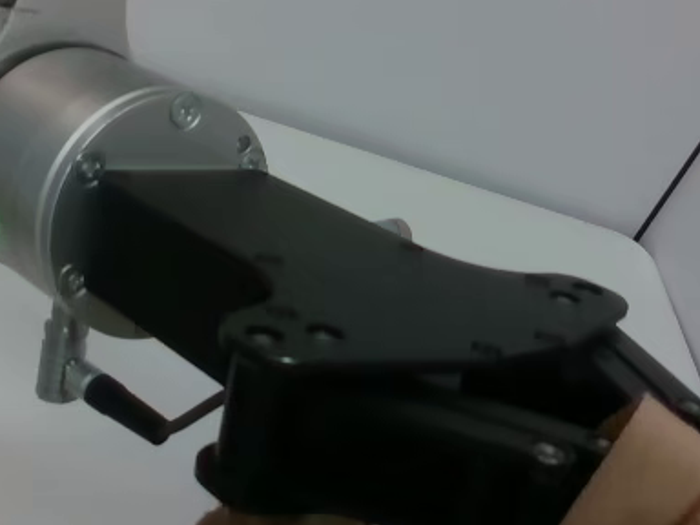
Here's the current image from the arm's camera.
[request] Camera-to-point (462, 221) range? Report lengths in inches. A rough figure will do.
[reply] 29 in
[request] Camera-to-point (507, 312) range? Report lengths in inches. A rough figure will do.
[reply] 7 in
[request] Camera-to-point (513, 132) range? Report lengths in inches. A rough figure will do.
[reply] 30 in
[request] Camera-to-point (75, 143) range? Report lengths in inches. A rough figure will do.
[reply] 9 in
